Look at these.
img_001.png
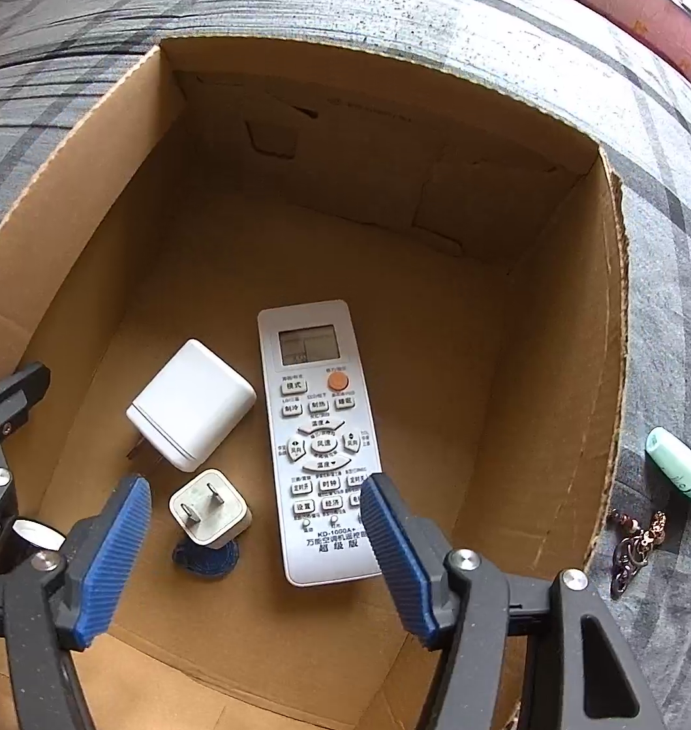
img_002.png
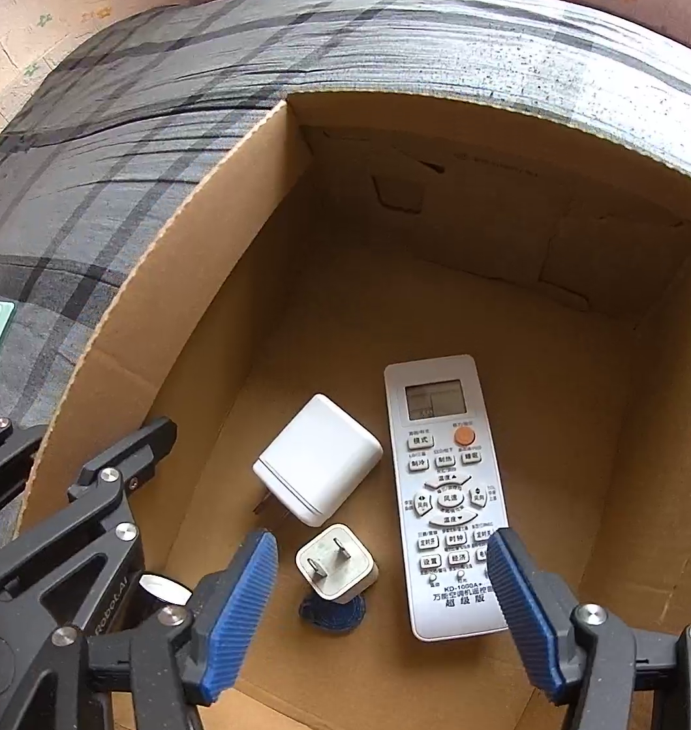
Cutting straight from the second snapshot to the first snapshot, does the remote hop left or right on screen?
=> left
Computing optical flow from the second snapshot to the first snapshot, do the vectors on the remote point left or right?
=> left
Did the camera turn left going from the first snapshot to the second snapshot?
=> yes
